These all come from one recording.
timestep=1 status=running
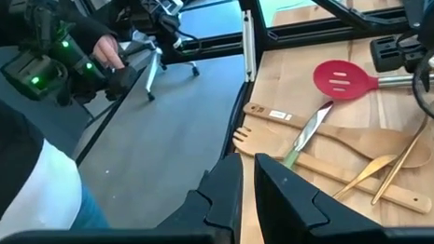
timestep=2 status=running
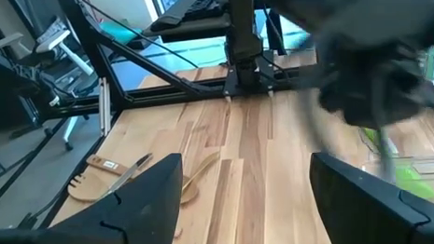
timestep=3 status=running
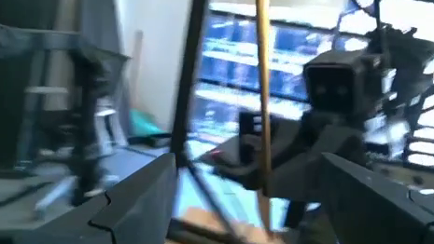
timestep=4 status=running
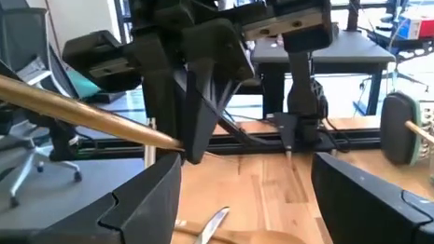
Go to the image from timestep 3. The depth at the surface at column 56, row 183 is 256.6 centimeters.
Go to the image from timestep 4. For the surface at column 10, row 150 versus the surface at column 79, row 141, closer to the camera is the surface at column 79, row 141.
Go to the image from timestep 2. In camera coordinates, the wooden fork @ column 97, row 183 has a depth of 63.0 centimeters.
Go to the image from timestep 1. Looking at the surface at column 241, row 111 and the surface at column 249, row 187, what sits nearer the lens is the surface at column 249, row 187.
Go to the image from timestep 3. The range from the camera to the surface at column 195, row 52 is 65.5 centimeters.
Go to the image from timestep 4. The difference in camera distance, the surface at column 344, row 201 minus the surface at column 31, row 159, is -217.7 centimeters.
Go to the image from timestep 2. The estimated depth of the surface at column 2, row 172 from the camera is 233.7 centimeters.
